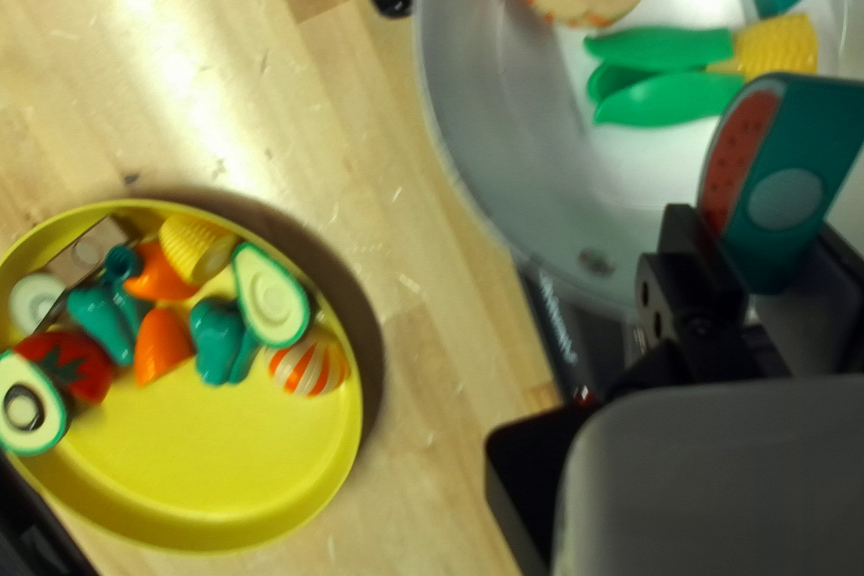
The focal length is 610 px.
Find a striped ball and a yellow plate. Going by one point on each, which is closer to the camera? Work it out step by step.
Striped ball: at (307, 365), depth ≈ 37.2 cm
Yellow plate: at (197, 465), depth ≈ 42.7 cm
Compare the depths: 37.2 < 42.7
Closer: striped ball
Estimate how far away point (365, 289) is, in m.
0.386
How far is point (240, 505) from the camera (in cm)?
43.5
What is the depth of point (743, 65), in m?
0.229
